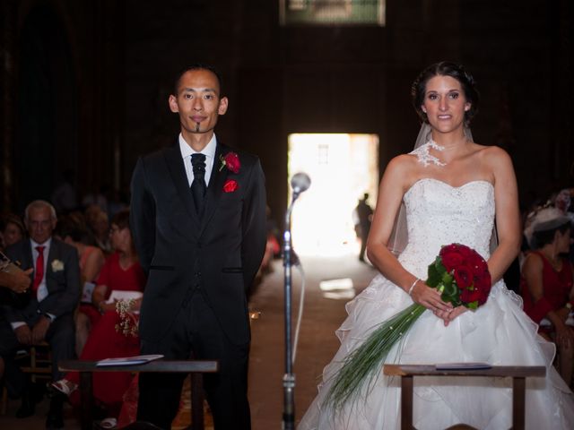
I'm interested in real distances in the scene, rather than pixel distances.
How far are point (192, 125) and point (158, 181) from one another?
0.27 metres

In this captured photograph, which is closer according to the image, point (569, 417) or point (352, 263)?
point (569, 417)

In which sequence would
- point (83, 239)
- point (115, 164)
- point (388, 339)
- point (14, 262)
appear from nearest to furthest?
point (388, 339), point (14, 262), point (83, 239), point (115, 164)

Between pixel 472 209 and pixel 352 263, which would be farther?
pixel 352 263

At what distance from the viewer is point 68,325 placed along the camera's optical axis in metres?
6.81

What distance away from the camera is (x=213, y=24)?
862 inches

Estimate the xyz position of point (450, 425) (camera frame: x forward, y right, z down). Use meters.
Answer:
(4.05, 0.69, 0.89)

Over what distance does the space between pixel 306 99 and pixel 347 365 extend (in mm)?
18113

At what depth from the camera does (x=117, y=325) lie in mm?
6012

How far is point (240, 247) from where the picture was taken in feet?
13.0

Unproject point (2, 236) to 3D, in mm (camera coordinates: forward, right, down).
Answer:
(7918, -2340, 173)

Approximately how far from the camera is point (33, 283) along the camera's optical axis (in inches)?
274

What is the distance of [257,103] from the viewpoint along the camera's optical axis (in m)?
21.9

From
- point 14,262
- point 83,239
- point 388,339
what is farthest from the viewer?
point 83,239

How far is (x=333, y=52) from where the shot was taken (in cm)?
2209

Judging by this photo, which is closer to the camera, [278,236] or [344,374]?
[344,374]

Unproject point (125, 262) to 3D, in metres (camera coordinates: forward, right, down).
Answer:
(6.94, -1.17, 0.35)

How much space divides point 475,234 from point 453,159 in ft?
1.18

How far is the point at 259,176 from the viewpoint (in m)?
4.04

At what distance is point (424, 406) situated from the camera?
410cm

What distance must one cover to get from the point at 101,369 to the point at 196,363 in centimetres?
36

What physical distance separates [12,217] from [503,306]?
4919 mm

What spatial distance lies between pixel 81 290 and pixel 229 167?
3.55 m
